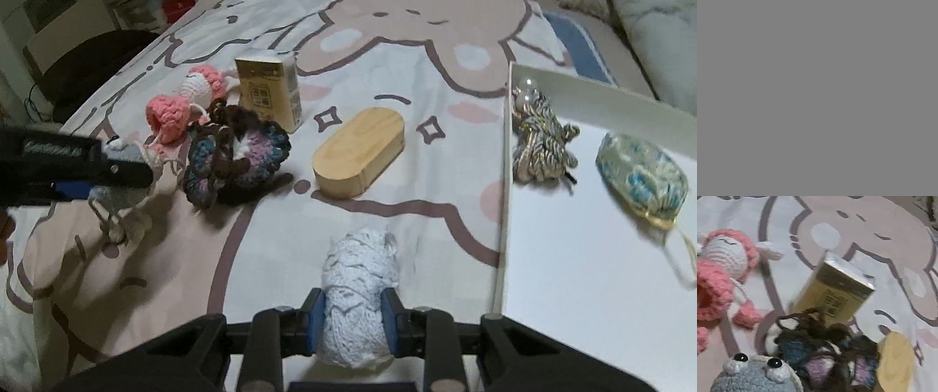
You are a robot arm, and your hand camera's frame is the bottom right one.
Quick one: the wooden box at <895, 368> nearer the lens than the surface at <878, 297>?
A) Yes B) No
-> A
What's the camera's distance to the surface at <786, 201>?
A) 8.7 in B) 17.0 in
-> B
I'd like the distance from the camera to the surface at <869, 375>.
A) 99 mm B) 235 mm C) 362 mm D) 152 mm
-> B
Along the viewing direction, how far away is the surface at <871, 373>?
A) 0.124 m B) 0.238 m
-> B
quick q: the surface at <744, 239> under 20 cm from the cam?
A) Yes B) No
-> B
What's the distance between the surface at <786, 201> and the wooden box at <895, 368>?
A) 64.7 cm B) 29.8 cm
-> B
